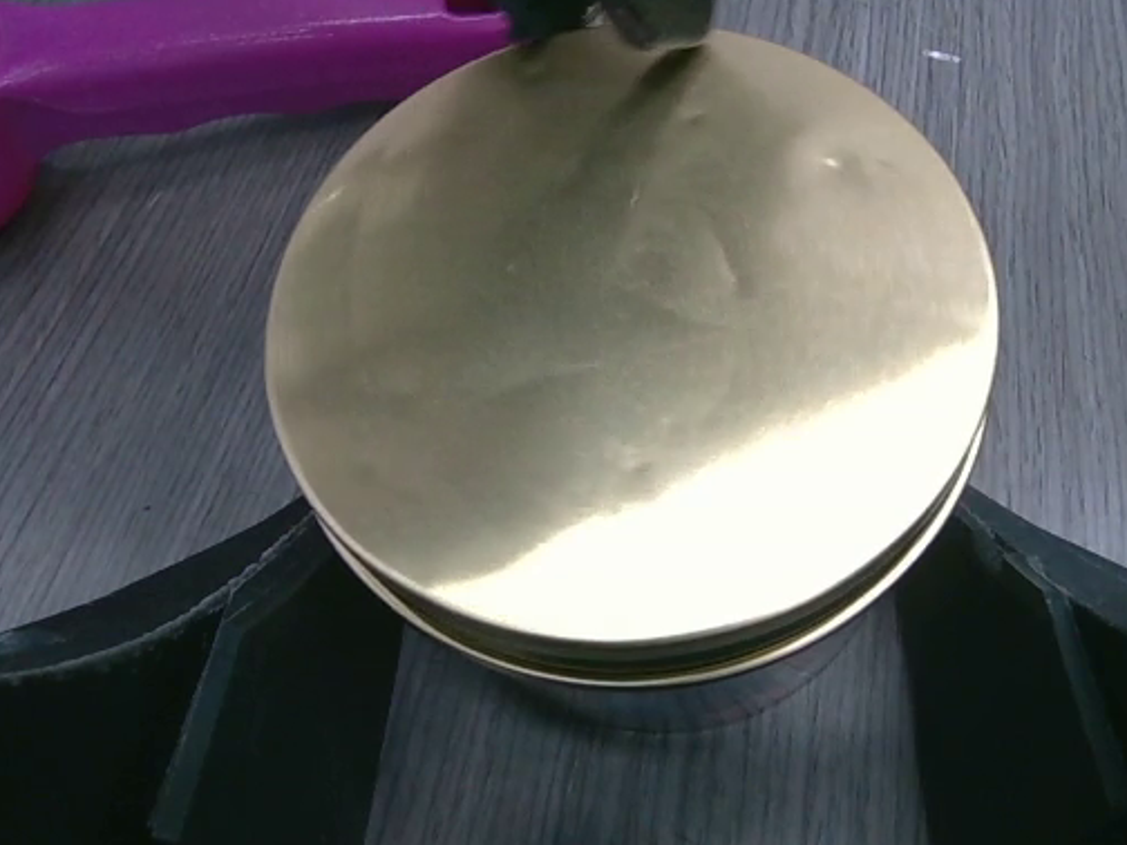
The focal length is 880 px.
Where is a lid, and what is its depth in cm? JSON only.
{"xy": [633, 325], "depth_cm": 9.4}
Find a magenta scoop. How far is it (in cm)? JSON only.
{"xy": [171, 61], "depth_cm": 18.1}
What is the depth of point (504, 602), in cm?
8.2
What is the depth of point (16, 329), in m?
0.190
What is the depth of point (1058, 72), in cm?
20.5
